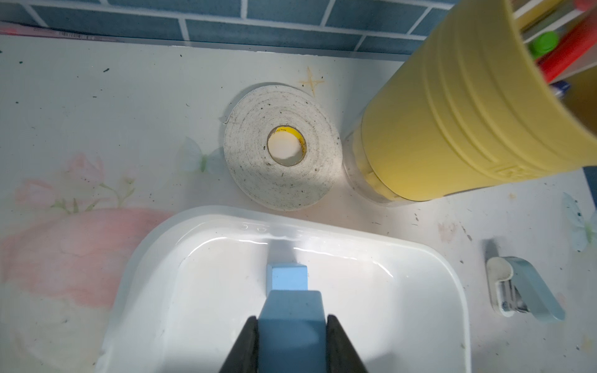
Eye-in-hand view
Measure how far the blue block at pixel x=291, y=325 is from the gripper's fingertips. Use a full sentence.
The blue block at pixel x=291, y=325 lies roughly 1.4 centimeters from the fingertips.
